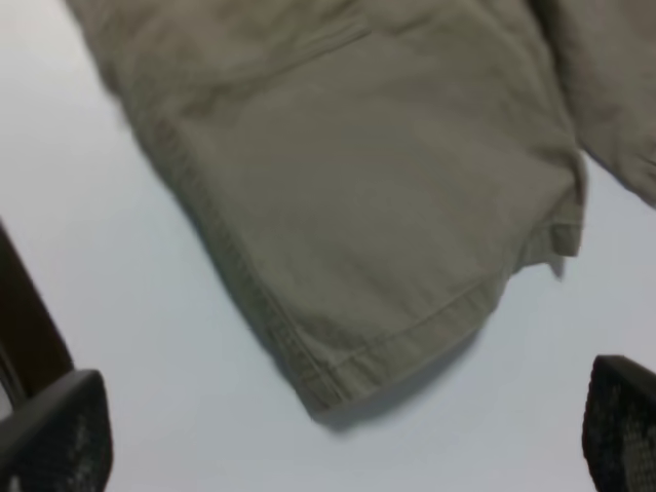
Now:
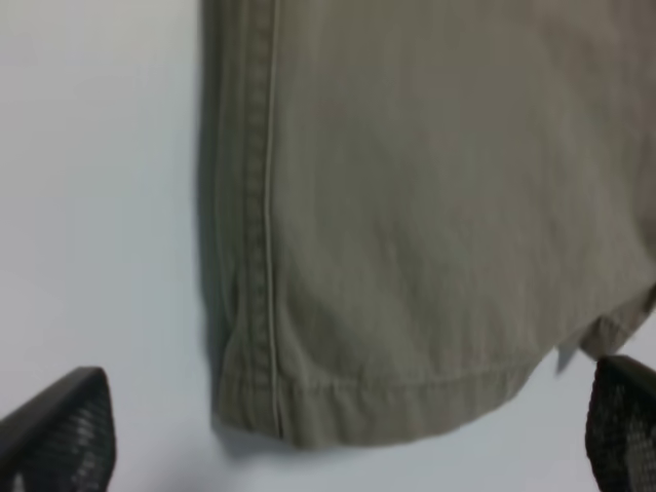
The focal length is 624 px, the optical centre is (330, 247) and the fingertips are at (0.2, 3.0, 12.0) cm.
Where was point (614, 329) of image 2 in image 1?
[566, 227]
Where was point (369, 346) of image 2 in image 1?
[360, 322]
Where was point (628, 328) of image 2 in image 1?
[576, 221]
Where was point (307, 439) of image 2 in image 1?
[353, 392]
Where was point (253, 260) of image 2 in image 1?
[268, 312]
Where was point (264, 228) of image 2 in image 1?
[263, 293]
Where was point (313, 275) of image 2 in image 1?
[305, 302]
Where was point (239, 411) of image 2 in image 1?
[315, 399]
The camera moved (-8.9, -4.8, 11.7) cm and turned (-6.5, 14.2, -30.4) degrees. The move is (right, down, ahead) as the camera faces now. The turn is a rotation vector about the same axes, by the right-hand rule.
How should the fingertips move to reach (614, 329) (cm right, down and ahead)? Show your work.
Match in image 1: (566, 227)
Lens distortion: small
With the camera's turn undone = (566, 227) rotated by (6.5, -14.2, 30.4) degrees = (405, 239)
Disparity in x = 405 - 614 = -209 px
Pixels from centre = 405 - 330 = 75 px
Depth = (focal length × move right - pixels from centre × move ahead) / disparity = (624 × (-8.9) - 75 × 11.7) / (-209) = (-5553.6 - 877.5) / (-209) = -6431.1 / (-209) = 30.8 cm
Right of the camera ≈ 13.8 cm
Down from the camera ≈ 4.0 cm
From the fingertips = (right, down, depth) - fingertips = (13.8, 4.0, 30.8) - (0.2, 3.0, 12.0) = (13.6, 1.0, 18.8) cm
If I closed now, would that point be between the fingertips? no
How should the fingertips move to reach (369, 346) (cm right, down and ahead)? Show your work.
Match in image 1: (360, 322)
Lens distortion: small
With the camera's turn undone = (360, 322) rotated by (6.5, -14.2, 30.4) degrees = (186, 219)
Disparity in x = 186 - 369 = -183 px
Pixels from centre = 186 - 330 = -144 px
Depth = (focal length × move right - pixels from centre × move ahead) / disparity = (624 × (-8.9) - (-144) × 11.7) / (-183) = (-5553.6 - (-1684.8)) / (-183) = -3868.8 / (-183) = 21.1 cm
Right of the camera = (x - centre x) × depth / focal length = (369 - 330) × 21.1 / 624 = 1.3 cm
Down from the camera = (y - centre y) × depth / focal length = (346 - 247) × 21.1 / 624 = 3.3 cm
From the fingertips = (right, down, depth) - fingertips = (1.3, 3.3, 21.1) - (0.2, 3.0, 12.0) = (1.1, 0.3, 9.1) cm
If I closed now, would that point be between the fingertips? no
